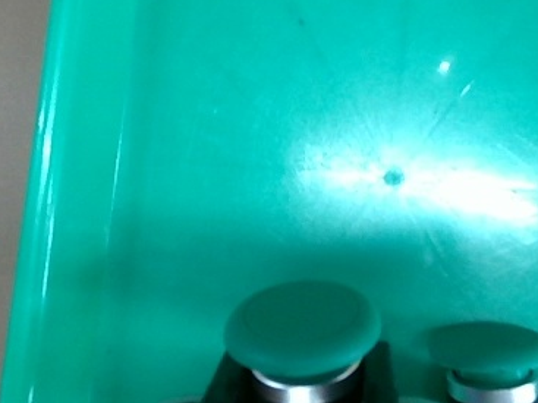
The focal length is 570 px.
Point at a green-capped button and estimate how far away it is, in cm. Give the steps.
Position in the image: (302, 330)
Endpoints: (225, 331), (380, 331)
Span in the image = 380 − 225 = 155 px
Actual span ≈ 4.0 cm
Depth = focal length × actual span ÷ span in the image = 570 × 4.0 ÷ 155 = 14.7 cm
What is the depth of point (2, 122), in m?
0.23
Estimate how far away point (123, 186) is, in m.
0.22
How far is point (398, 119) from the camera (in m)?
0.21
